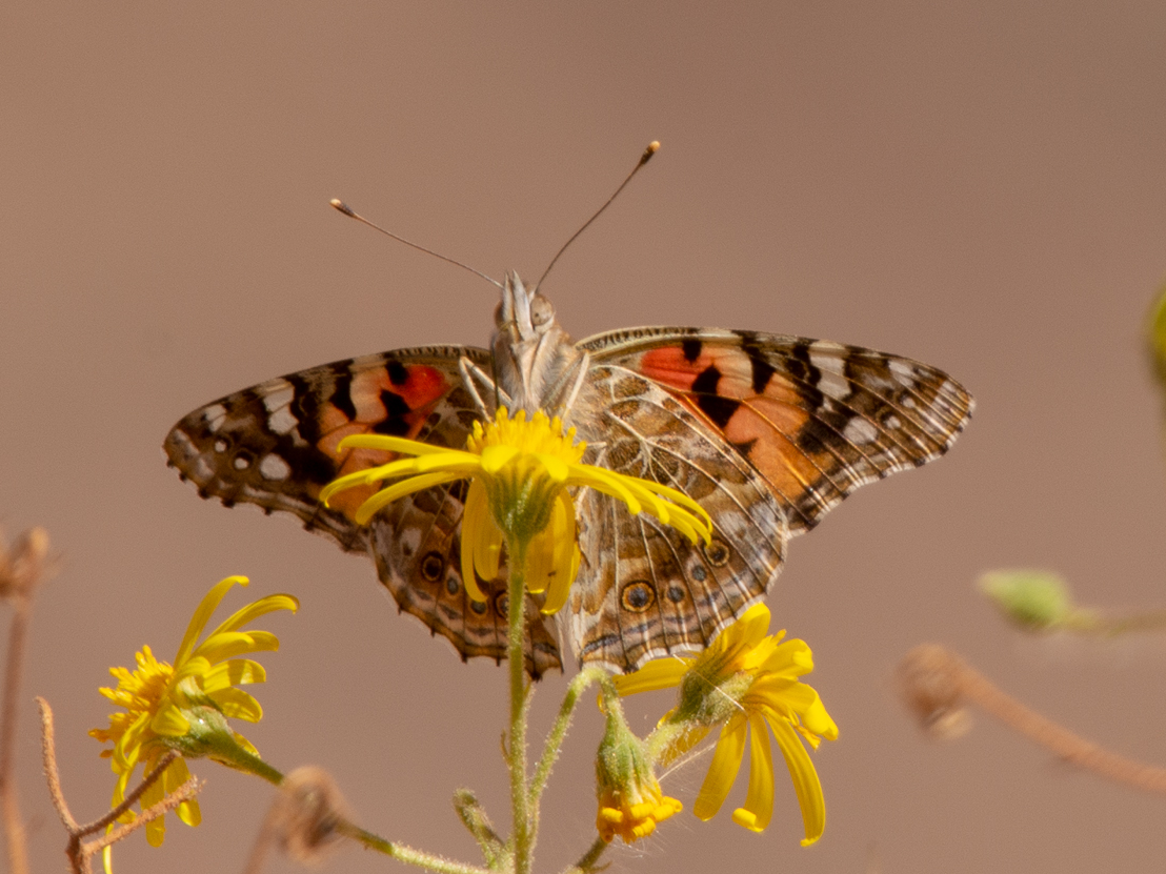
The butterfly at pixel (627, 423) lies at a distance from point (255, 481) of about 3.0 centimetres.
Taking depth into account, the curled dry stem at pixel (1067, 747) and the yellow flower at pixel (509, 495) are 4.1 centimetres apart.
Taking depth into account, point (455, 368) and point (725, 407) are 2.2 centimetres apart.
From the lens, the yellow flower at pixel (509, 495) is about 11.2 centimetres away.
By my estimate, point (725, 407) is 13.6 centimetres from the camera.
From where the picture was taken, the butterfly at pixel (627, 423) is about 13.6 centimetres away.
The image puts the curled dry stem at pixel (1067, 747) at a depth of 11.0 centimetres.
Seen from the camera, point (255, 481) lies at a depth of 13.1 centimetres.
